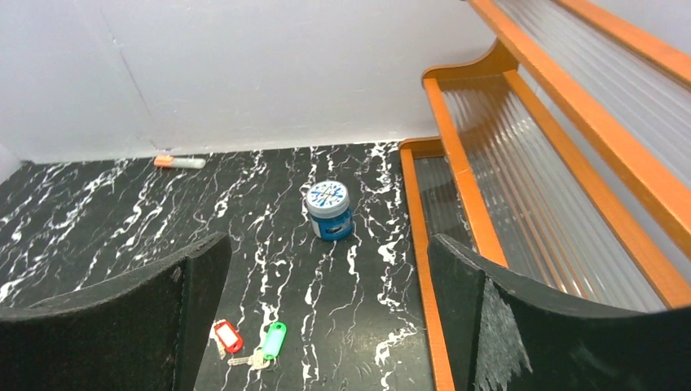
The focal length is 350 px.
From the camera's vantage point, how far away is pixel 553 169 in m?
0.416

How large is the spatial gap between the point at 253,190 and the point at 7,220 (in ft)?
1.615

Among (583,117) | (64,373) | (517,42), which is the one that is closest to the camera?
(64,373)

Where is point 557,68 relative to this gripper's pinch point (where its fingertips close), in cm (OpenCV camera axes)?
(17.2, -11.9, 12.1)

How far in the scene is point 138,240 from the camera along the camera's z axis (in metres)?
0.602

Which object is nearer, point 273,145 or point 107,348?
point 107,348

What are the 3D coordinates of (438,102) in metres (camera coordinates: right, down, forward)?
(0.133, -0.139, 0.508)

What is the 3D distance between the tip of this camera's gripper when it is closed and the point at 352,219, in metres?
0.406

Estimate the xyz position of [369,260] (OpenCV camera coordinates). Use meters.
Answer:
(0.034, 0.089, 0.516)

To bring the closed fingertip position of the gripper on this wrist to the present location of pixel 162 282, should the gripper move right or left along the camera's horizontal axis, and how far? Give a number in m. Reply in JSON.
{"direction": "left", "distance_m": 0.042}

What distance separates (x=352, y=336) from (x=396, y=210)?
0.734 ft

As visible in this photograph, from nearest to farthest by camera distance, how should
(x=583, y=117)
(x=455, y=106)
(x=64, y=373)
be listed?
(x=64, y=373) < (x=583, y=117) < (x=455, y=106)

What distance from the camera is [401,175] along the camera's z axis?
25.37 inches

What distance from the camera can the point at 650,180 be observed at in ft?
0.563

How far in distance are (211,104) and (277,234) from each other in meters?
0.340

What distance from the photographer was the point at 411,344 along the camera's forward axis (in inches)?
16.41

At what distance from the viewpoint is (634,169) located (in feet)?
0.581

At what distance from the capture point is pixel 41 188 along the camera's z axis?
0.753m

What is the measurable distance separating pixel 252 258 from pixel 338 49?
1.302 feet

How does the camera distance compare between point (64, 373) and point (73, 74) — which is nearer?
point (64, 373)

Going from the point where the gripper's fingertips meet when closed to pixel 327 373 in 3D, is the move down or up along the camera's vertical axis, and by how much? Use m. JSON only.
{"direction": "down", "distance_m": 0.183}

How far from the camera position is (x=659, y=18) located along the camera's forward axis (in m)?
0.353

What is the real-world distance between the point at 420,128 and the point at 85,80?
69.1 cm

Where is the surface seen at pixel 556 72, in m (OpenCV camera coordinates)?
(0.159, -0.095, 0.264)

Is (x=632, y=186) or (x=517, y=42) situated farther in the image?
(x=517, y=42)

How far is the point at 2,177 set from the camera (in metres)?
0.820

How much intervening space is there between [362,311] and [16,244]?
0.643 m
